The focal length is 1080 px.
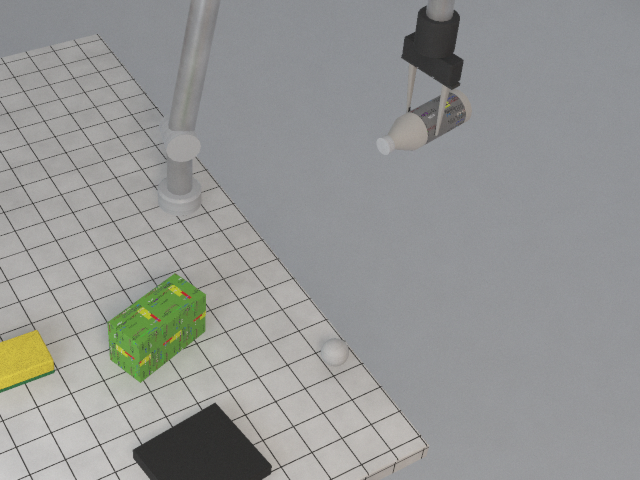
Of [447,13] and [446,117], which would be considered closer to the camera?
[447,13]

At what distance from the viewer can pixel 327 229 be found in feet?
9.915

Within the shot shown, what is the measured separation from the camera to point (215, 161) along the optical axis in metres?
3.190

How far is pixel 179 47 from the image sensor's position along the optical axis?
359.5 cm

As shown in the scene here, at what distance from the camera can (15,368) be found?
1.445 meters

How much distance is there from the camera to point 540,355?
9.039 ft

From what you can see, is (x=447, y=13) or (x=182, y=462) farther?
(x=447, y=13)

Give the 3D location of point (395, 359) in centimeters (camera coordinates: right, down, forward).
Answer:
(18.9, 30.0, 270.2)

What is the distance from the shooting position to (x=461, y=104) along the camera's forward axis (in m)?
1.806

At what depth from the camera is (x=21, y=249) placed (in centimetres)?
164.4

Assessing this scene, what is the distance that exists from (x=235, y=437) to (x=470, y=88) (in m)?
2.378

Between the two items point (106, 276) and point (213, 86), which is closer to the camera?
point (106, 276)

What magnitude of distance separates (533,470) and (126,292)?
50.21 inches

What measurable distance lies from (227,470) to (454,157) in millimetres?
2080

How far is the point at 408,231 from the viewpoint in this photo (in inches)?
119.93

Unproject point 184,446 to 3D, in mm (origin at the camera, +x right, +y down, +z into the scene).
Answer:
(-175, 266, 1389)

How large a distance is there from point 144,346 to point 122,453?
0.143 meters
